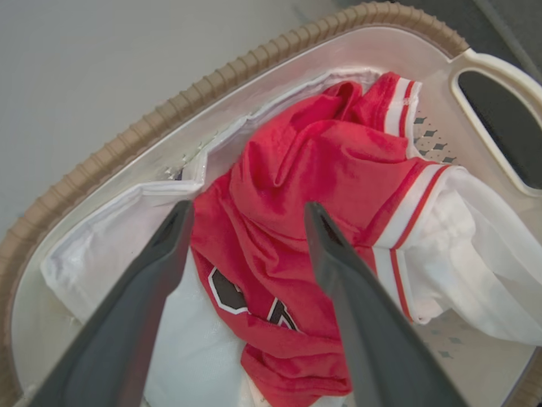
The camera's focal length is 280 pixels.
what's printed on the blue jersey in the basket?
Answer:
The jersey is red, not blue.
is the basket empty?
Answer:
No, there's fabric in it.
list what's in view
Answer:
A laundry basket with a brown ribbed rim, a red garment with white stripes, some white fabric, and two dark gripper fingers.
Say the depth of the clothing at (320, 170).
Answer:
approx. 16.2 cm
